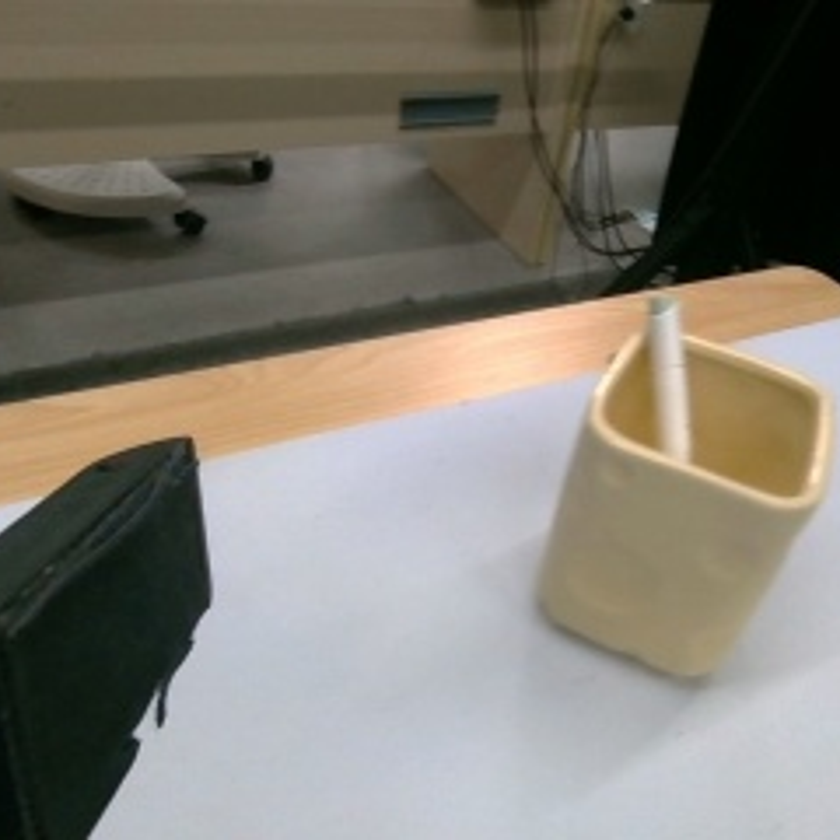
### Compared to 15 centimeters, is the cup wider?
No

### I'd like the real length of the cup, please. Use cm.
Roughly 12.8 centimeters

### Depth reading at the white pen? Use cm.
Roughly 29.3 centimeters

